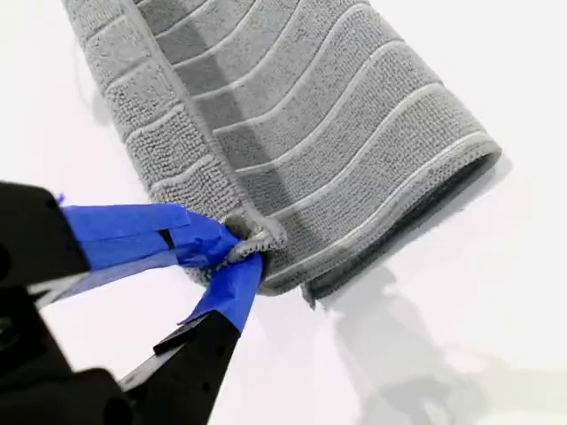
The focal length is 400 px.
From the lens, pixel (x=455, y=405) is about 17.1 centimeters away.
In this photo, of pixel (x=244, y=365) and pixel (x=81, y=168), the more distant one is pixel (x=81, y=168).
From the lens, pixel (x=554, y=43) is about 14.5 centimeters away.
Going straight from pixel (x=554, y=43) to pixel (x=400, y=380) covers 15.0 centimeters.
